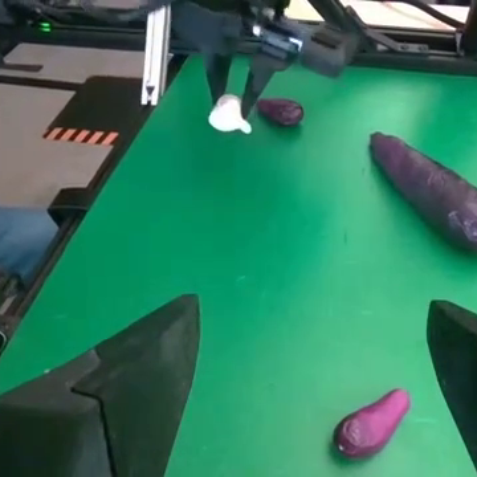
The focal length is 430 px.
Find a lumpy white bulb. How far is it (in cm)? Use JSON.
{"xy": [228, 115], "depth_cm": 38.0}
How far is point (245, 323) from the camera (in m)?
0.307
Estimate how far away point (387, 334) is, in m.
0.299
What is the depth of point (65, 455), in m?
0.049
